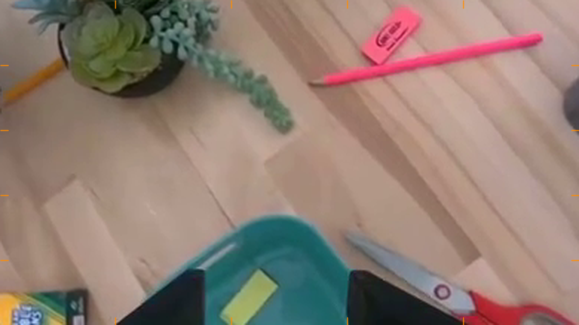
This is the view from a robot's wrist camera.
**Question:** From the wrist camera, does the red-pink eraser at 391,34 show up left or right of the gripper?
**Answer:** right

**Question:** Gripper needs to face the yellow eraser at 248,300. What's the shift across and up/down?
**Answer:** 1mm to the left, then 141mm down

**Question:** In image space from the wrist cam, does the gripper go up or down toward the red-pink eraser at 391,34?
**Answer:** up

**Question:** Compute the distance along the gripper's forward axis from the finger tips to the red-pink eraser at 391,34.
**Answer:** 304mm

